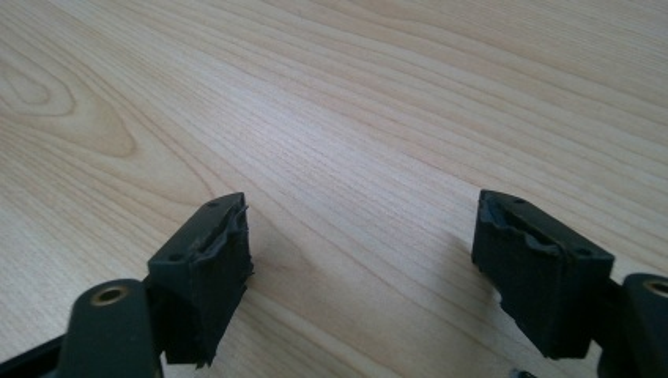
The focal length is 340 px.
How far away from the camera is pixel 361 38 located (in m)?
0.161

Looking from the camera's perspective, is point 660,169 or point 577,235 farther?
point 660,169

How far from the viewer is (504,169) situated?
12.4 centimetres

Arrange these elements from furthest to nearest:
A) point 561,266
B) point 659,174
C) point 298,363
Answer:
point 659,174, point 298,363, point 561,266

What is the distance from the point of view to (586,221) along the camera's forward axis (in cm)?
11.5

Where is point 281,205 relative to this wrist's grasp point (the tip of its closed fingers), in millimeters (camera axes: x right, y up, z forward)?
(-27, 1, 5)

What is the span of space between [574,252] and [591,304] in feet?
0.035

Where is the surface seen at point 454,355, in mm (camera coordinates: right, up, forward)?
(34, -47, 95)

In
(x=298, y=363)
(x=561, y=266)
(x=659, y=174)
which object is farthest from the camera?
(x=659, y=174)

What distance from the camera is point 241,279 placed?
90mm

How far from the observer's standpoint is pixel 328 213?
11.6 centimetres

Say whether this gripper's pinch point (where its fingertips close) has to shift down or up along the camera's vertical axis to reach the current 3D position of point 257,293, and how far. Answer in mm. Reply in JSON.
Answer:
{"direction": "down", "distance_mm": 25}

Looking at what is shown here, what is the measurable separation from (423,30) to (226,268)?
0.479ft

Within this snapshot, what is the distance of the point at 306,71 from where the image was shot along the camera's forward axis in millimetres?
150

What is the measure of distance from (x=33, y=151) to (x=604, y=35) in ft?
0.823

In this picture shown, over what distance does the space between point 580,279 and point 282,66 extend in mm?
133

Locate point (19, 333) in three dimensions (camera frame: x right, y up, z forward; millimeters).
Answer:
(-88, -40, 95)

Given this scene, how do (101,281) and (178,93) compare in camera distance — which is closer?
(101,281)

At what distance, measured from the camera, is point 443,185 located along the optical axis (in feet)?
0.398

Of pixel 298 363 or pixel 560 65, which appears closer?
pixel 298 363

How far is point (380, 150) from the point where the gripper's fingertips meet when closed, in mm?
28

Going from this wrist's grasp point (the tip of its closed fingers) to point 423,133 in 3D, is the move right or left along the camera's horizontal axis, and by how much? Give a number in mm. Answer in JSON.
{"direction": "right", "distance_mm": 26}

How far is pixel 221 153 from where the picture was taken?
0.128 metres

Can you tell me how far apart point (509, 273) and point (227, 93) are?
0.403ft

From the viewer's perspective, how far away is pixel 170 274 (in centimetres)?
6.0

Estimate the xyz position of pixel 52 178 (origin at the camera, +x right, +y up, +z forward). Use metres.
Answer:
(-0.100, 0.004, 0.121)

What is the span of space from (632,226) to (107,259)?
0.172 m
